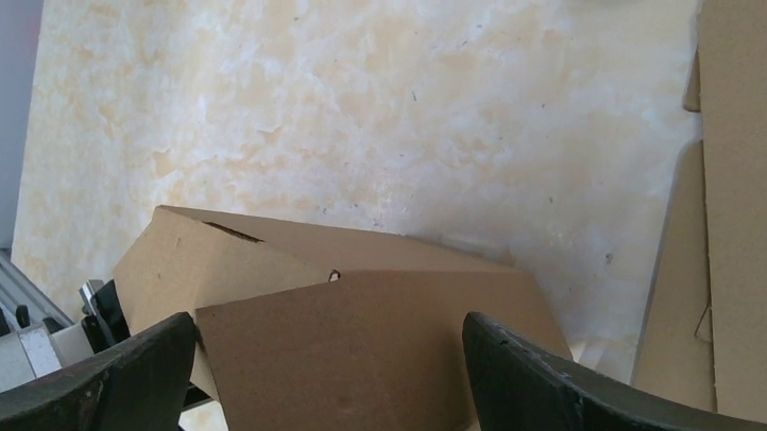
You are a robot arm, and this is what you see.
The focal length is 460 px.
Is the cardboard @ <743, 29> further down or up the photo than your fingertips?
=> up
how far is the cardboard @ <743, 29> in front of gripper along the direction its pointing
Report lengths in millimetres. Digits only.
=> 129
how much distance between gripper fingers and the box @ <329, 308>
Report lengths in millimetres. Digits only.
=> 28
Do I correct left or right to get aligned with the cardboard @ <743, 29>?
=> right
